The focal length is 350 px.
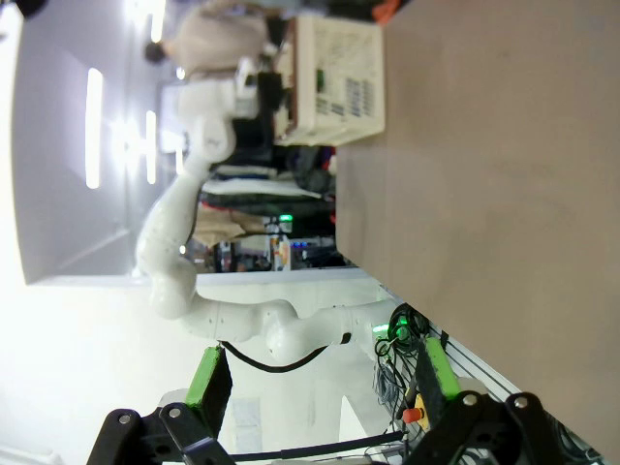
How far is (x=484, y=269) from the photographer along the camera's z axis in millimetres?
451

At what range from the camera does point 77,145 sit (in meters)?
2.239

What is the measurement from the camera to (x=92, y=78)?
2.444m

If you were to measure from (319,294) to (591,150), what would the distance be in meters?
1.523

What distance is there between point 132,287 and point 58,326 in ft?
1.697

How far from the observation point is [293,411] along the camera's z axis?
164.1cm

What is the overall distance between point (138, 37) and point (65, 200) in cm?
279.7

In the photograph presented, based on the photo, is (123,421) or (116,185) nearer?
(123,421)

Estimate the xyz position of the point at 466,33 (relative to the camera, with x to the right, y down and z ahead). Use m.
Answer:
(0.235, -0.308, 0.436)

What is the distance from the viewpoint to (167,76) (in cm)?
402.3

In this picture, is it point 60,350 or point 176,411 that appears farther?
point 60,350

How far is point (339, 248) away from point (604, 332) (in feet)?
2.958

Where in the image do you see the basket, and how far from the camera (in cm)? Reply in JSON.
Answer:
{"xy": [339, 77], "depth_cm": 71.7}

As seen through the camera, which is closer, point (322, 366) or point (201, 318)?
point (201, 318)

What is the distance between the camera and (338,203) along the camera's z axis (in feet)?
3.652

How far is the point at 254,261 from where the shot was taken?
301.8 cm

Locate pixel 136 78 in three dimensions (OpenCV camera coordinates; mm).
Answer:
(-2120, -1909, 3605)

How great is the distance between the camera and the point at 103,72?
2.651m
